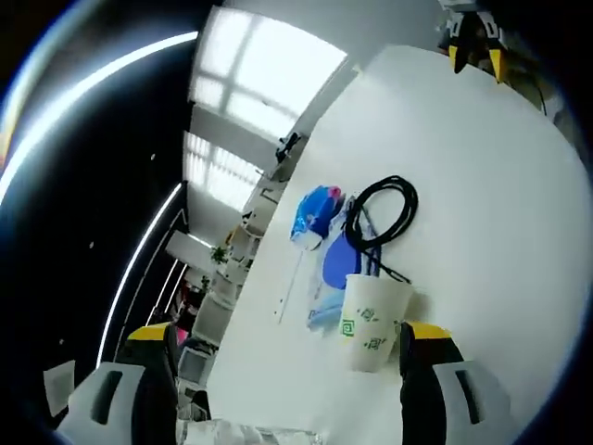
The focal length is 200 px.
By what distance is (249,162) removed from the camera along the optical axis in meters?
3.28

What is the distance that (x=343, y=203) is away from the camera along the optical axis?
0.43 meters

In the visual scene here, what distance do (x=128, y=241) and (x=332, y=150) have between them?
427.1 centimetres

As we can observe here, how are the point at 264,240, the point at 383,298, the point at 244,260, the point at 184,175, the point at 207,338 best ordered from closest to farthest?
the point at 383,298 → the point at 264,240 → the point at 207,338 → the point at 244,260 → the point at 184,175

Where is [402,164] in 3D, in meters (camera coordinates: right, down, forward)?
(0.191, -0.123, 0.291)

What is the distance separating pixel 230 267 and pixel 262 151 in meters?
1.98

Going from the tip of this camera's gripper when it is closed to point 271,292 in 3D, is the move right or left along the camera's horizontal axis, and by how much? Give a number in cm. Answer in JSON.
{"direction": "left", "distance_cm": 6.8}

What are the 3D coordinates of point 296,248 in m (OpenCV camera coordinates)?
(0.008, 0.042, 0.556)

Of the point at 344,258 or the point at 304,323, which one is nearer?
the point at 344,258

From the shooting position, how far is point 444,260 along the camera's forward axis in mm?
155

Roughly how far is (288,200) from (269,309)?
62.3 cm

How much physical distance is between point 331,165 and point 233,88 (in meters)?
2.50

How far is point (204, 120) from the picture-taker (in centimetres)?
272.1

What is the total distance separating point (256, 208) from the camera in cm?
379.1

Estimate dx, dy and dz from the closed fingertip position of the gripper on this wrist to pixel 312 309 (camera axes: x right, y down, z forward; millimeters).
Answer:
(31, 63, 157)

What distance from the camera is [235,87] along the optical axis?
2.07m

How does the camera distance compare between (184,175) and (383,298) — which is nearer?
(383,298)

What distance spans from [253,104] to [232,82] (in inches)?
18.67

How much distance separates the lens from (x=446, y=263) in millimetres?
151

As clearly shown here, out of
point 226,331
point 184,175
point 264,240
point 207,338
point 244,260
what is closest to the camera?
point 226,331

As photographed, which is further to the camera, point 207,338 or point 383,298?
point 207,338

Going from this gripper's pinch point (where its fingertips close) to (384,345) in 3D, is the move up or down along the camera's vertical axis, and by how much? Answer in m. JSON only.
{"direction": "down", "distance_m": 0.045}

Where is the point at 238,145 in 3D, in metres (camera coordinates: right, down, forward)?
(-0.952, -1.525, 3.001)

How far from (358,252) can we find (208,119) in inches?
137.35

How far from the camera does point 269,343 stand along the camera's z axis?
41.0cm

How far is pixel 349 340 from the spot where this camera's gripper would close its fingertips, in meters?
0.07

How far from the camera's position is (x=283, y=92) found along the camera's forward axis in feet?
6.49
